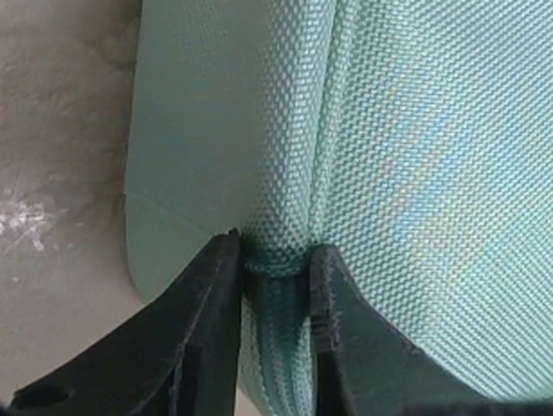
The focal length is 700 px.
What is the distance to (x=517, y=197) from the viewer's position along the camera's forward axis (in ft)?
0.528

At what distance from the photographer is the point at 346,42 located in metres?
0.129

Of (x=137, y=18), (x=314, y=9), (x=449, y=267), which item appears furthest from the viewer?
(x=137, y=18)

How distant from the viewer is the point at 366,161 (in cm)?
13.7

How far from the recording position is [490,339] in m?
0.168

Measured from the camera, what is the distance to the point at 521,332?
0.173 metres

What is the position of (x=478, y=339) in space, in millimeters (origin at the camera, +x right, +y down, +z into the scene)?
(47, 31, 166)

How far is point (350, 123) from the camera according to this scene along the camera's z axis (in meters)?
0.133

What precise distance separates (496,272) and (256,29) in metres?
0.080

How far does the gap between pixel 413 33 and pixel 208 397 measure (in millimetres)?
81

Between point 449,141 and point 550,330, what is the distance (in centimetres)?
6.5

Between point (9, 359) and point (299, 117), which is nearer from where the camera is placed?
point (299, 117)

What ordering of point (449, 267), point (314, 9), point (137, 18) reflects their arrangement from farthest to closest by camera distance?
point (137, 18) → point (449, 267) → point (314, 9)

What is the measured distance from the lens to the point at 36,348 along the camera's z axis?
0.684 ft

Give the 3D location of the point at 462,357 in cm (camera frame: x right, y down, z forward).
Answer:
(4.3, 3.4, 16.5)

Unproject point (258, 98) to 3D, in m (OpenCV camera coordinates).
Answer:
(-0.003, -0.021, 0.130)

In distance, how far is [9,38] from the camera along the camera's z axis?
0.587 ft

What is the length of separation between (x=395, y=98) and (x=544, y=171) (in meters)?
0.051

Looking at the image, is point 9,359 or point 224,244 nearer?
point 224,244

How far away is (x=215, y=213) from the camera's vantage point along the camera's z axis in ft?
0.481

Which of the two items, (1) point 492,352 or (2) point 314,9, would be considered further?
(1) point 492,352

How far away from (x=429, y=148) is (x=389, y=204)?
0.014 m

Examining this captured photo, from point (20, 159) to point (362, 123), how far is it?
0.101 meters
